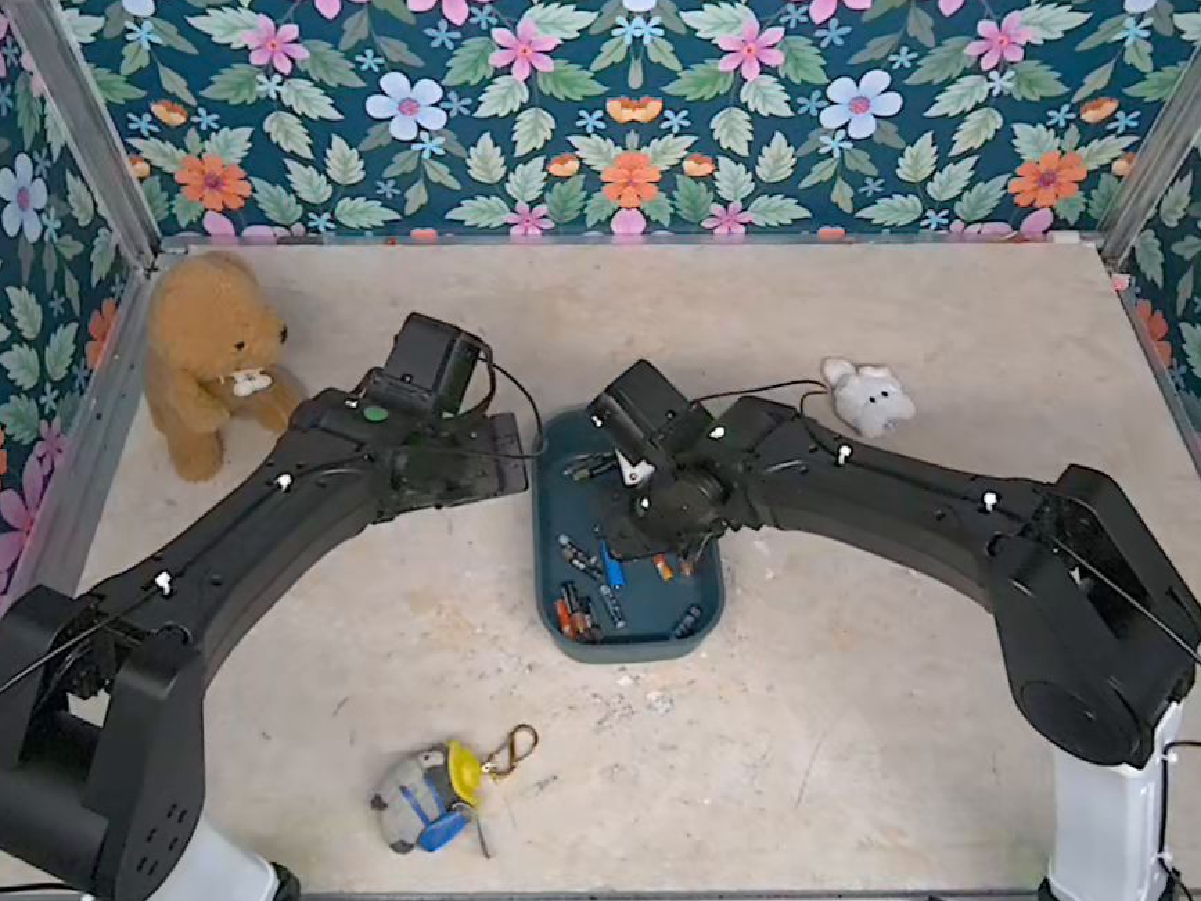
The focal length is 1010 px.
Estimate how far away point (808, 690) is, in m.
0.893
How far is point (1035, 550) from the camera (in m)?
0.509
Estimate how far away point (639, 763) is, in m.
0.852
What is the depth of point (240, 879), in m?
0.621
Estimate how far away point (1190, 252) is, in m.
1.128
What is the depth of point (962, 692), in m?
0.889
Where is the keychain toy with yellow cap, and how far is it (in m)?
(427, 797), 0.791 m
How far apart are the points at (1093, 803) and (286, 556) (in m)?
0.508
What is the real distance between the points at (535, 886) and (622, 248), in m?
0.704
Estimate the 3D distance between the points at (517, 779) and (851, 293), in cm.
66.2
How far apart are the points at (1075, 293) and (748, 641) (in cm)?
60.1
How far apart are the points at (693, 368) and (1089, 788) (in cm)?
60.5
